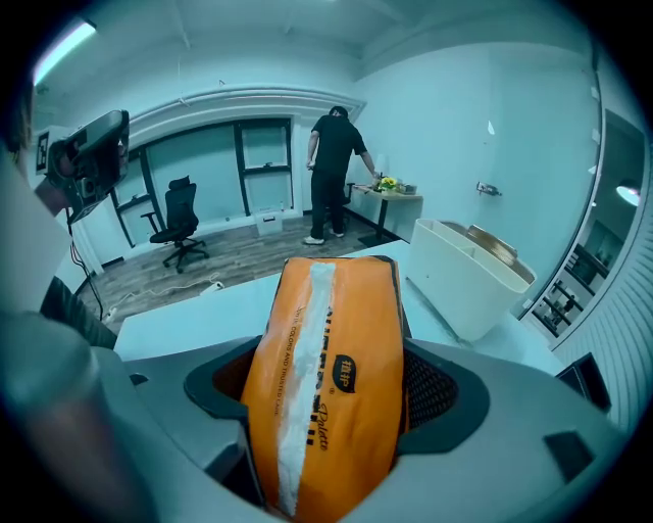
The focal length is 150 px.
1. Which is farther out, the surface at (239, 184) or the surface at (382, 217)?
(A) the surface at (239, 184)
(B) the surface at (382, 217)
(A) the surface at (239, 184)
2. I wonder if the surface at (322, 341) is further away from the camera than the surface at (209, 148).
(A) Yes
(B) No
(B) No
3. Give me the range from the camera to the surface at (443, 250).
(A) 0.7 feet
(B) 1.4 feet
(A) 0.7 feet
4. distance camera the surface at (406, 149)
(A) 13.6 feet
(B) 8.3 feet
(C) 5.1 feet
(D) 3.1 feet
(C) 5.1 feet
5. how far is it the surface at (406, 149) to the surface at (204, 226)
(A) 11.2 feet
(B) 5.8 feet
(A) 11.2 feet
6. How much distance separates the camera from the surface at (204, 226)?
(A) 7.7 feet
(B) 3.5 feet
(A) 7.7 feet
